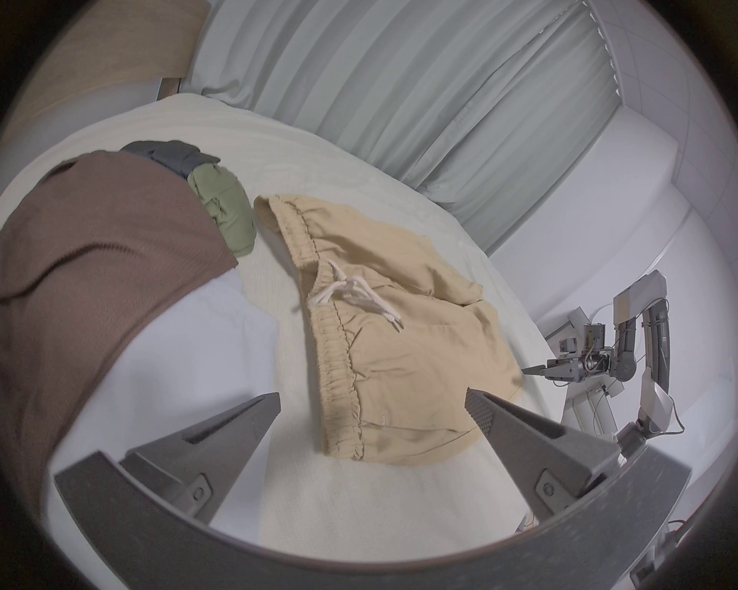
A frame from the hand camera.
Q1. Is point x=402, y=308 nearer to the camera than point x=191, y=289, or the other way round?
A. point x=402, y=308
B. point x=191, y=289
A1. B.

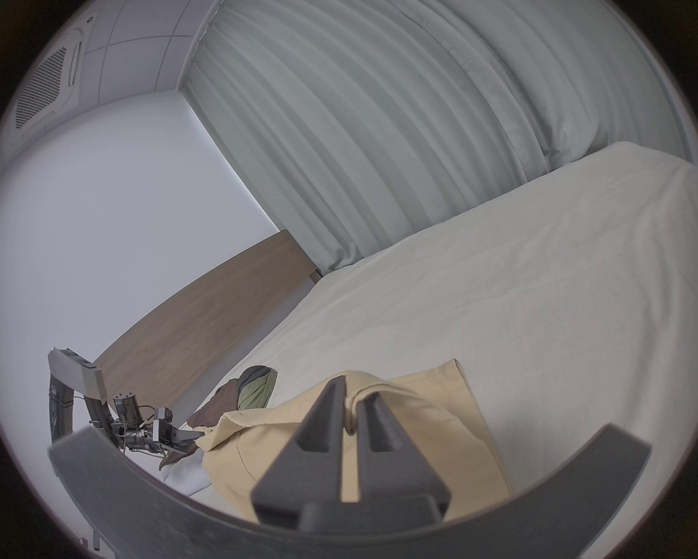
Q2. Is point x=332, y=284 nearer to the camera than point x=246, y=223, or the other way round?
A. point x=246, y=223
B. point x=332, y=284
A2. B.

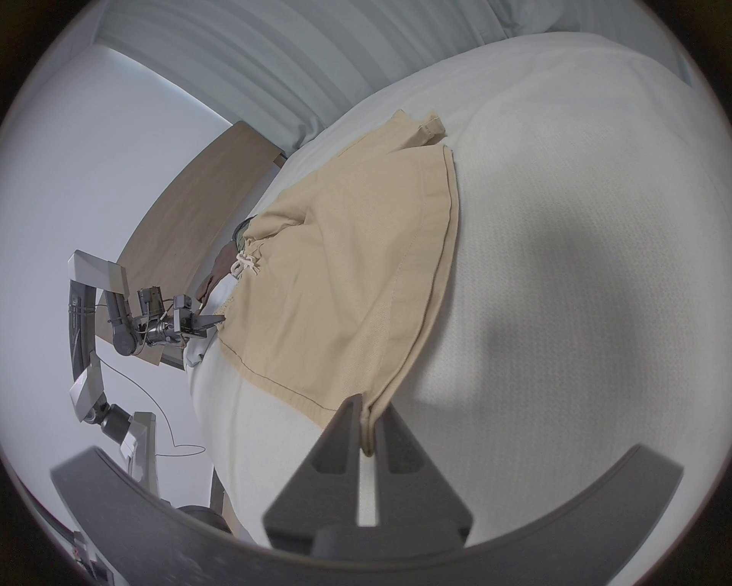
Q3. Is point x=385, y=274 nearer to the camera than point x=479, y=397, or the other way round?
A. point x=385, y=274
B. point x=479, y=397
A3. B.

